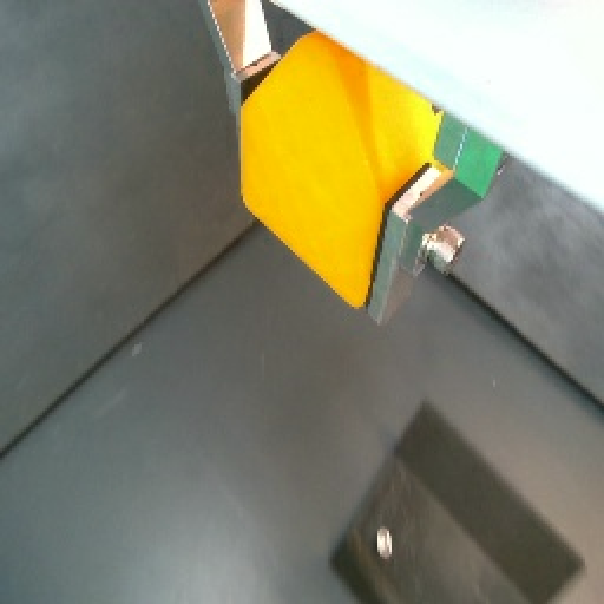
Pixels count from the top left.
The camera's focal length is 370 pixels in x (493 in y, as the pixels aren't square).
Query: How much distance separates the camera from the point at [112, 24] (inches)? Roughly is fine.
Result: Estimated at 11 in.
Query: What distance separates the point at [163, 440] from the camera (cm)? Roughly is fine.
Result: Maybe 28 cm.
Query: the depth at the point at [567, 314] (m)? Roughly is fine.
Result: Close to 0.32 m.
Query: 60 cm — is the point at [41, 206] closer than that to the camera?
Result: yes
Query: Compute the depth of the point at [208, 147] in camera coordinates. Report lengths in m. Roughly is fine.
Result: About 0.34 m.
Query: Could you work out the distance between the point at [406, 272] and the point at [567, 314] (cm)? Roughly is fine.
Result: About 28 cm, straight-line.
